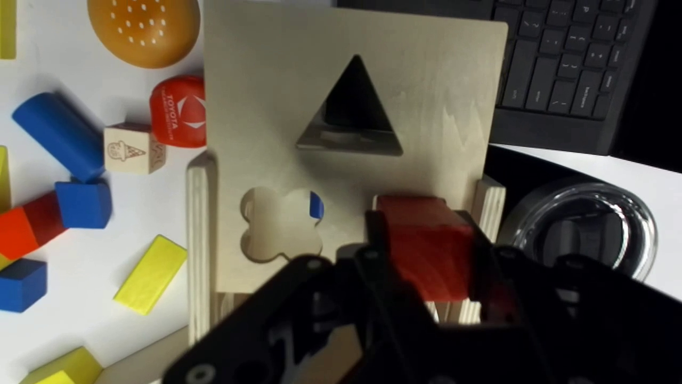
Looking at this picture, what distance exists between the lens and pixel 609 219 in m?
0.186

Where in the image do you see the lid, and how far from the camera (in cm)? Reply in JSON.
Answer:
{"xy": [256, 85], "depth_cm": 15.8}

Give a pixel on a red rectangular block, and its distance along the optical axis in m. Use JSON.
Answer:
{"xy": [432, 261], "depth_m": 0.141}

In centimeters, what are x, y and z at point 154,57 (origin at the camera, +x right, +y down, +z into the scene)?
(-12.8, -9.1, 26.4)

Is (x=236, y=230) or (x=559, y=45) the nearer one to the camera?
(x=236, y=230)

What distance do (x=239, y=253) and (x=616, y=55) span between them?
29.6cm

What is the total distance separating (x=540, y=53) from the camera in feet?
0.926

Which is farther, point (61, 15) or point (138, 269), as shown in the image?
point (138, 269)

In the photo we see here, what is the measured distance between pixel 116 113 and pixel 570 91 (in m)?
0.334

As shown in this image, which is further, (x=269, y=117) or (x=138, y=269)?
(x=138, y=269)

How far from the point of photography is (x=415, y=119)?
168 mm

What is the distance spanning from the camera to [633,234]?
188 millimetres

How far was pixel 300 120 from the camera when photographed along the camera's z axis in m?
0.163

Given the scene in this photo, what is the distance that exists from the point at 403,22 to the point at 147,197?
0.241 meters

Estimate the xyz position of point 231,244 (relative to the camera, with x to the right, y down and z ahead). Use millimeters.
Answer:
(-50, 23, 174)

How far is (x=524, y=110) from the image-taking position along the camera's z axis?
0.967 feet

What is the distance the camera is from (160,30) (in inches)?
10.02

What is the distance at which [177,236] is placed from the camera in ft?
1.033

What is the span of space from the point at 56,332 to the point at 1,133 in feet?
0.558
